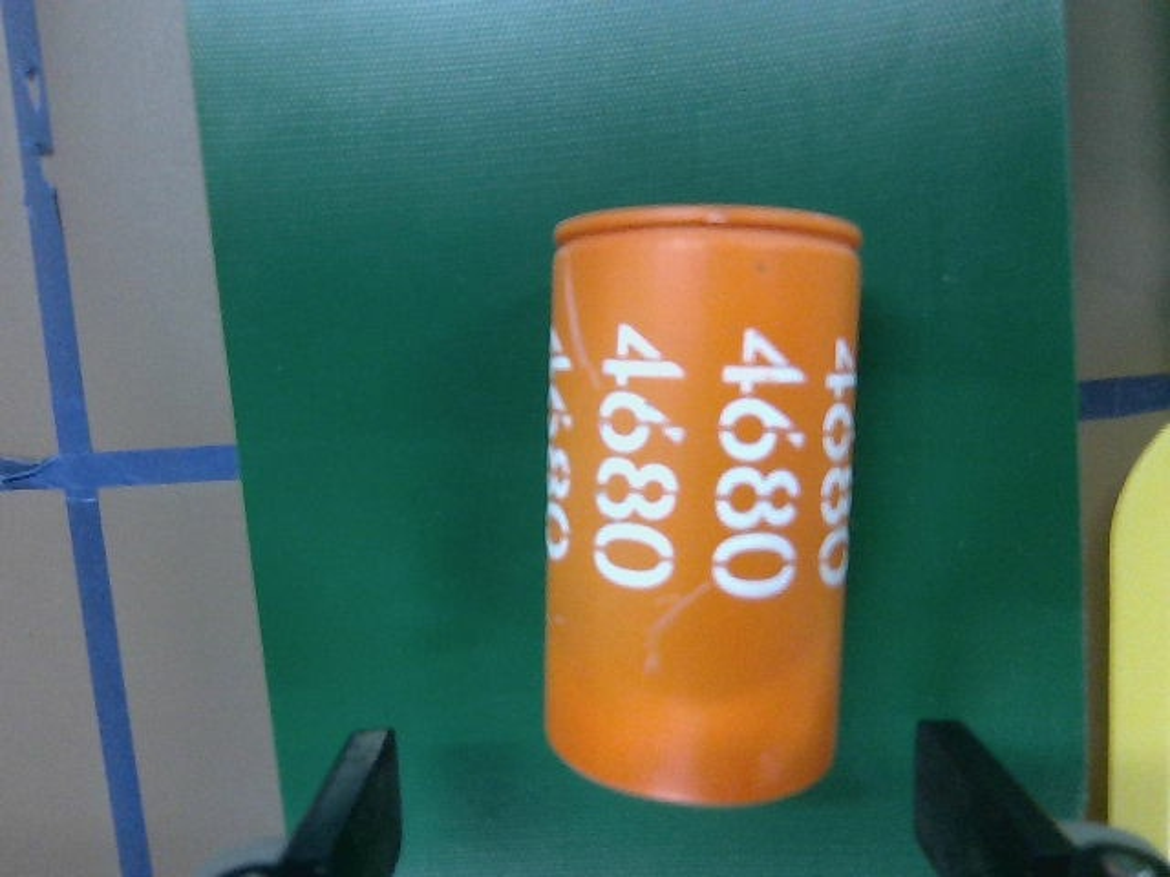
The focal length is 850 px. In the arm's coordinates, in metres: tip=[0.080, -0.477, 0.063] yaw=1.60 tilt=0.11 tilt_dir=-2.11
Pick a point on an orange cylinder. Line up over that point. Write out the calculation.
Orange cylinder: pixel (704, 346)
Going straight down, the gripper lands at: (651, 744)
Gap right in the picture: about 0.010 m
Gap up in the picture: about 0.072 m
Picture right, in the arm's axes = (cos(yaw), sin(yaw)) = (cos(1.60), sin(1.60)) = (-0.029, 1.000)
Picture up, in the arm's axes = (-sin(yaw), cos(yaw)) = (-1.000, -0.029)
Move = gap right * picture right + gap up * picture up = 0.010 * (-0.029, 1.000) + 0.072 * (-1.000, -0.029) = (-0.072, 0.008) m
Target = tip + move = (0.080, -0.477) + (-0.072, 0.008) = (0.008, -0.469) m
Length of the move = sqrt((-0.072)^2 + 0.008^2) = 0.072 m
Lined up already (within 0.02 m)? 0.072 >= 0.02, so no
